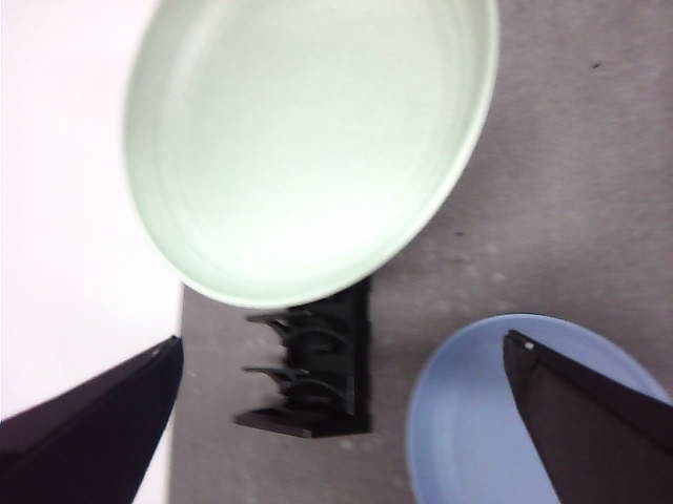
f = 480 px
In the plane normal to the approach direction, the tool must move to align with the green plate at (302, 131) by 2.4 cm left and 4.1 cm up.
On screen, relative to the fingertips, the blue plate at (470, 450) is lower.
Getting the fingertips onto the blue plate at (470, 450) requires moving 9.9 cm right, 20.5 cm down and 18.2 cm forward.
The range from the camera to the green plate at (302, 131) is 27.2 cm.
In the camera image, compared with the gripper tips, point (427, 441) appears lower.
